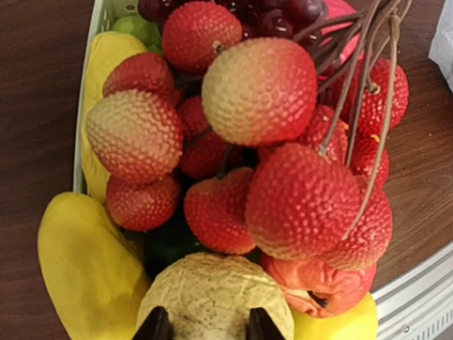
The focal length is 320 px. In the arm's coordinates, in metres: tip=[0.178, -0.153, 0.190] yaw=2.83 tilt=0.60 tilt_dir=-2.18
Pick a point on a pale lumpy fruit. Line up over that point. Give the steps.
Pale lumpy fruit: at (213, 299)
Where the gripper would land: (209, 321)
Error right in the image ≈ 0.000 m
Error up in the image ≈ 0.009 m
Image right, in the arm's axes = (cos(yaw), sin(yaw)) = (cos(2.83), sin(2.83)) = (-0.952, 0.307)
Image up, in the arm's axes = (-sin(yaw), cos(yaw)) = (-0.307, -0.952)
Move = error right × image right + error up × image up = 0.000 × (-0.952, 0.307) + 0.009 × (-0.307, -0.952) = (-0.003, -0.009) m
Goal = tip + move = (0.178, -0.153) + (-0.003, -0.009) = (0.175, -0.162) m
Distance to move = √((-0.003)² + (-0.009)²) = 0.009 m
Lined up already (within 0.02 m)? 0.009 < 0.02, so yes
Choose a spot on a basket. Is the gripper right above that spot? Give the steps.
Basket: at (108, 0)
Where the gripper would land: (209, 321)
Error right in the image ≈ -0.058 m
Error up in the image ≈ 0.189 m
Image right, in the arm's axes = (cos(yaw), sin(yaw)) = (cos(2.83), sin(2.83)) = (-0.952, 0.307)
Image up, in the arm's axes = (-sin(yaw), cos(yaw)) = (-0.307, -0.952)
Move = error right × image right + error up × image up = -0.058 × (-0.952, 0.307) + 0.189 × (-0.307, -0.952) = (-0.003, -0.198) m
Goal = tip + move = (0.178, -0.153) + (-0.003, -0.198) = (0.175, -0.351) m
Distance to move = √((-0.003)² + (-0.198)²) = 0.198 m
Lined up (within 0.02 m)? 0.198 ≥ 0.02, so no
